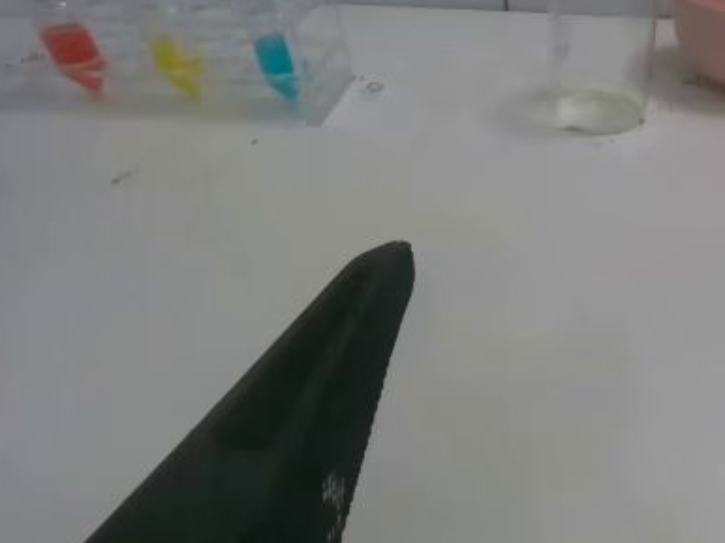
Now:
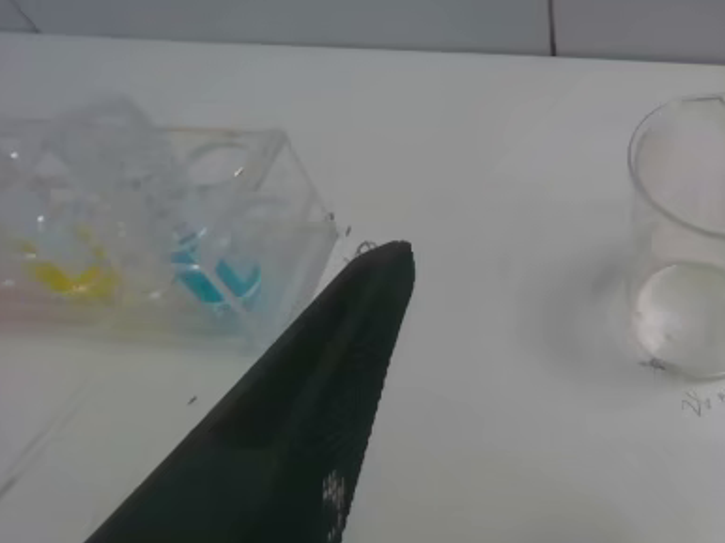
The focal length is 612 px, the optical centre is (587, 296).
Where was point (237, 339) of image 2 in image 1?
[285, 116]
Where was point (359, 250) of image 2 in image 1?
[371, 82]
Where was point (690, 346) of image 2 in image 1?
[591, 113]
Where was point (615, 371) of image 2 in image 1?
[543, 130]
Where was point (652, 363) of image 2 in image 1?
[567, 128]
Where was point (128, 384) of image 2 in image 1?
[209, 132]
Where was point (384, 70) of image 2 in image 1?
[387, 10]
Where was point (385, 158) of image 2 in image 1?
[389, 47]
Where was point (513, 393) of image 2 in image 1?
[475, 137]
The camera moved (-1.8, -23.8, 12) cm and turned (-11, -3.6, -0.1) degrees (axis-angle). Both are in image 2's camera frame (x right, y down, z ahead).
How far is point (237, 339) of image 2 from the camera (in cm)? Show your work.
Match in image 1: (285, 116)
Lens distortion: small
Without the rotation = (285, 116) rotated by (11, 3.6, 0.1) degrees = (310, -14)
Parallax in y = -14 - 339 = -353 px
Pixels from centre = -14 - 296 = -310 px
Depth = (focal length · move down - pixels from centre · move ahead) / parallax = (612 · (-23.8) - (-310) · 12) / (-353) = (-14565.6 - (-3720)) / (-353) = -10845.6 / (-353) = 30.7 cm
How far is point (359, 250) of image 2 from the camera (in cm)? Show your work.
Match in image 1: (371, 82)
Lens distortion: small
Without the rotation = (371, 82) rotated by (11, 3.6, 0.1) degrees = (396, -55)
Parallax in y = -55 - 250 = -305 px
Pixels from centre = -55 - 296 = -351 px
Depth = (focal length · move down - pixels from centre · move ahead) / parallax = (612 · (-23.8) - (-351) · 12) / (-305) = (-14565.6 - (-4212)) / (-305) = -10353.6 / (-305) = 33.9 cm
